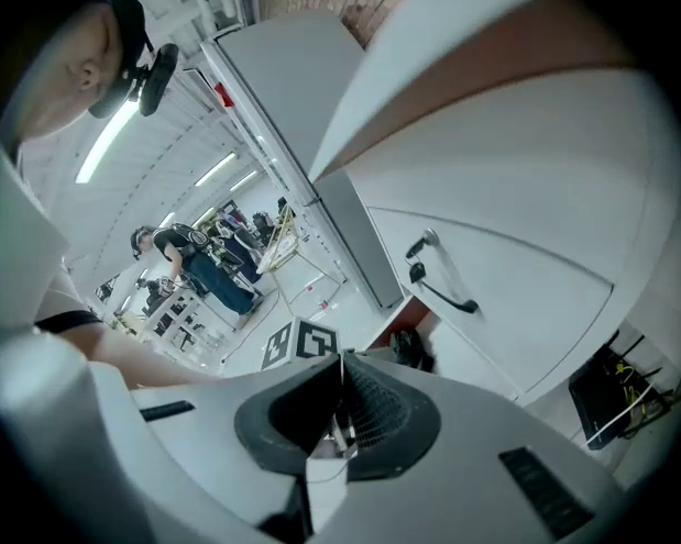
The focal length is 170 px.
Question: When you look at this photo, can you tell me which of the two, pixel <340, 314> or pixel <213, 368>, is positioned farther away from the camera that took it?
Answer: pixel <213, 368>

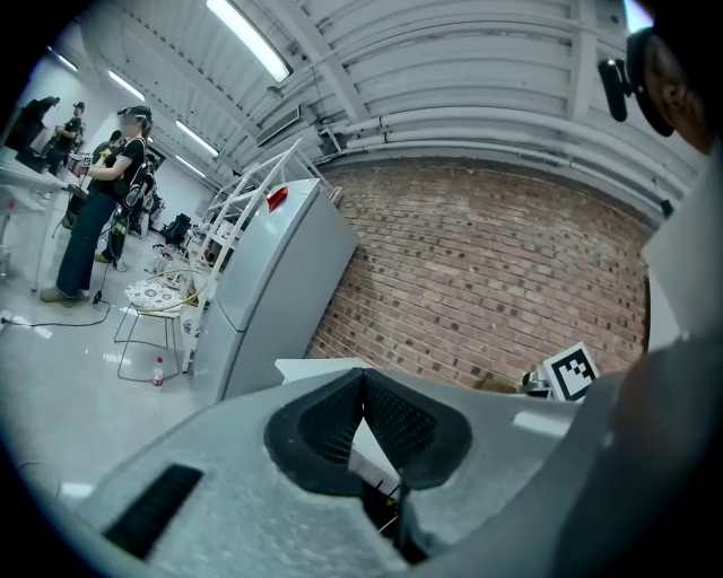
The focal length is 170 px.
Question: When you look at this photo, can you tell me which of the two, pixel <471, 172> or pixel <250, 364>, is positioned farther away from the camera that took it?
Answer: pixel <471, 172>

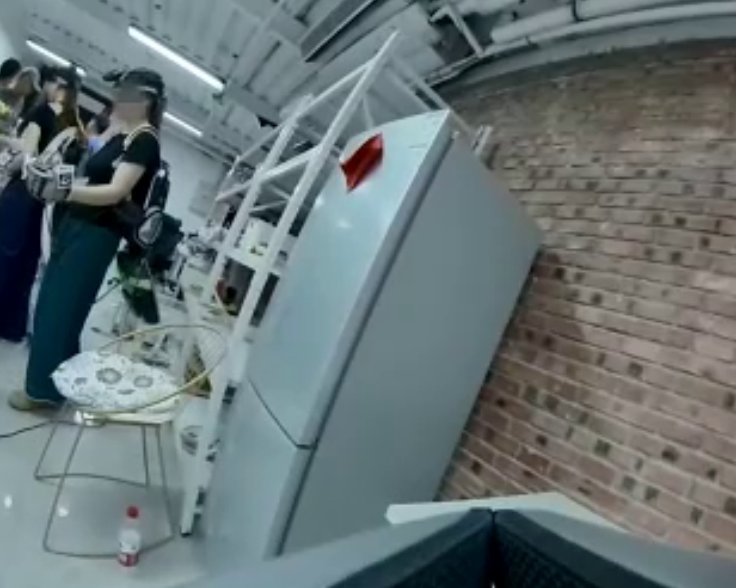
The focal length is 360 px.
Question: When you look at this photo, can you tell me which of the two, pixel <180, 522> or pixel <419, 400>, is positioned farther away from the camera that took it?
Answer: pixel <180, 522>

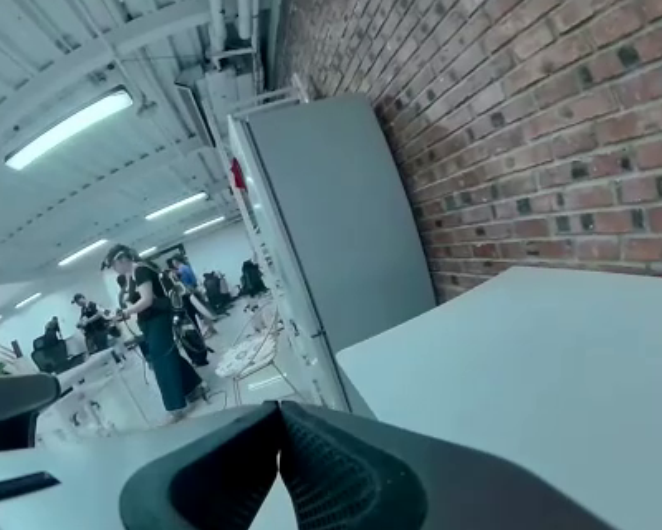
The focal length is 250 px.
Question: When you look at this photo, can you tell me which of the two, pixel <290, 247> or pixel <75, 134>, is positioned farther away from the camera that took it?
Answer: pixel <75, 134>

